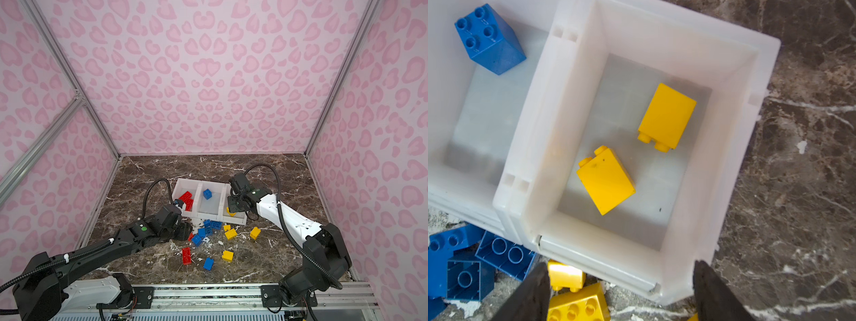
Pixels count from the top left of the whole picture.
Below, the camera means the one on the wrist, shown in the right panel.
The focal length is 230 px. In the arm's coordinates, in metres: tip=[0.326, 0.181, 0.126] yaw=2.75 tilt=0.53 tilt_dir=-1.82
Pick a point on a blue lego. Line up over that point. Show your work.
Blue lego: at (489, 39)
Spot straight below the gripper: (628, 211)
Offset right in the picture ≈ -0.105 m
Offset up in the picture ≈ 0.131 m
Picture right, in the arm's axes = (cos(yaw), sin(yaw)) = (cos(2.75), sin(2.75)) = (-0.924, 0.382)
Picture up, in the arm's axes = (-sin(yaw), cos(yaw)) = (-0.382, -0.924)
Move = offset right × picture right + offset up × picture up = -0.105 × (-0.924, 0.382) + 0.131 × (-0.382, -0.924) = (0.047, -0.161) m
Target = tip + move = (0.326, 0.181) + (0.047, -0.161) = (0.373, 0.020) m
Distance to move = √(0.047² + (-0.161)²) = 0.168 m
Lined up before moving (within 0.02 m)? 0.168 ≥ 0.02, so no
